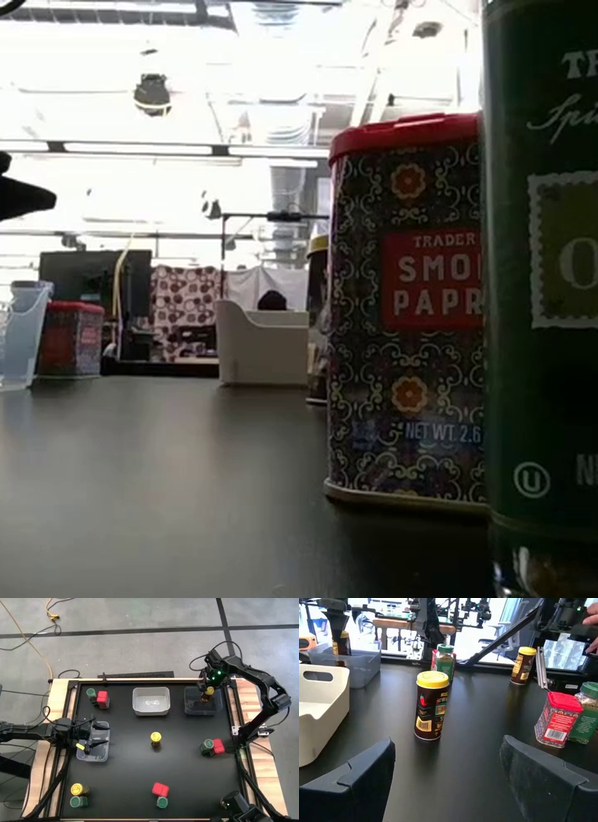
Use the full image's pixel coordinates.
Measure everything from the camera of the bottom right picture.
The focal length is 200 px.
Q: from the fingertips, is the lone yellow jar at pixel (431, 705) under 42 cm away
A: yep
